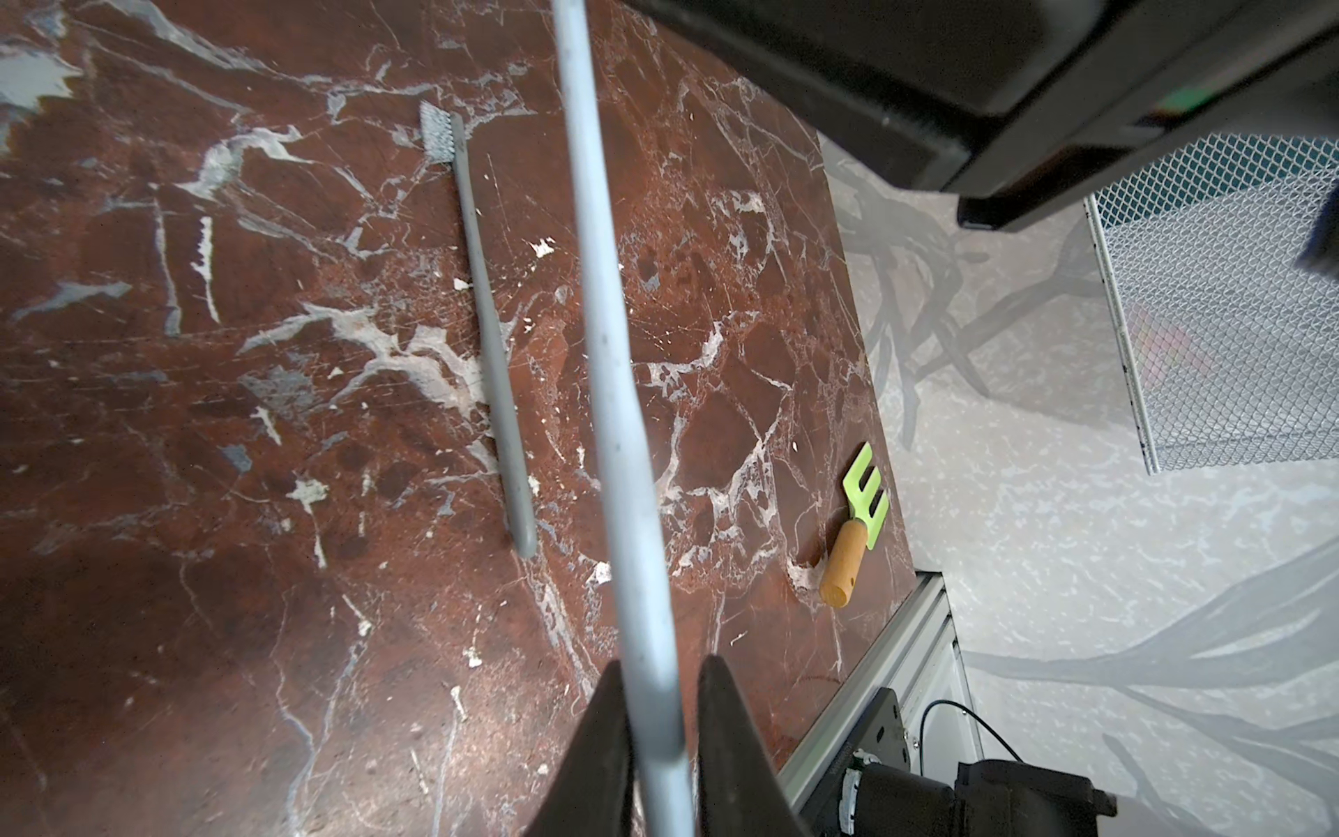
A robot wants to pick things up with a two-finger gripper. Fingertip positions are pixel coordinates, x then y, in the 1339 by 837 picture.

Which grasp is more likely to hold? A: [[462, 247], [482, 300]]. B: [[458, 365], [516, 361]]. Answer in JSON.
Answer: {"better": "B", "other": "too_narrow"}

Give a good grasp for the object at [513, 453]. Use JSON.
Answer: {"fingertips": [[447, 326], [513, 327]]}

